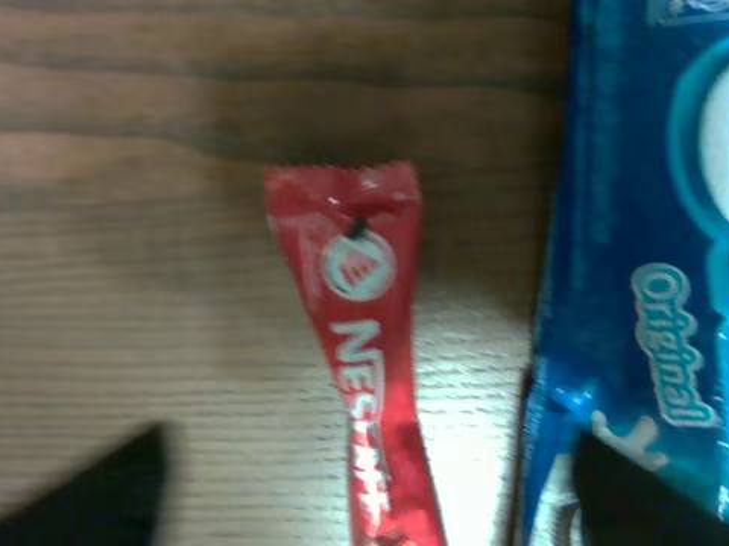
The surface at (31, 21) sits 0.116 m from the camera.
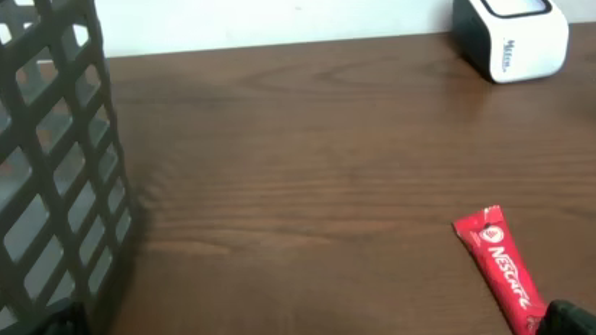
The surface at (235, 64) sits 0.554 m from the camera.
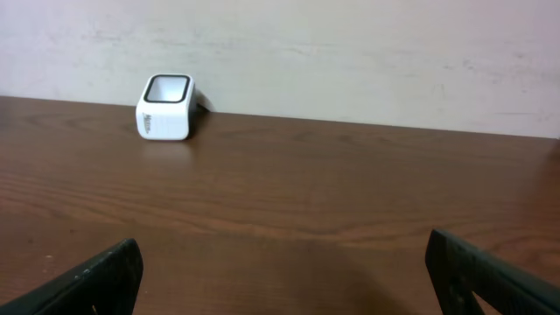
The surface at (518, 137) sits 0.566 m from the camera.
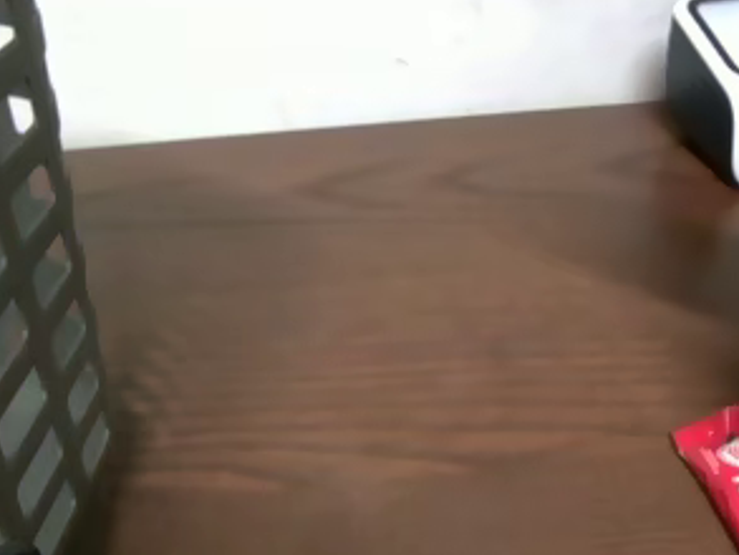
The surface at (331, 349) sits 0.390 m from the camera.
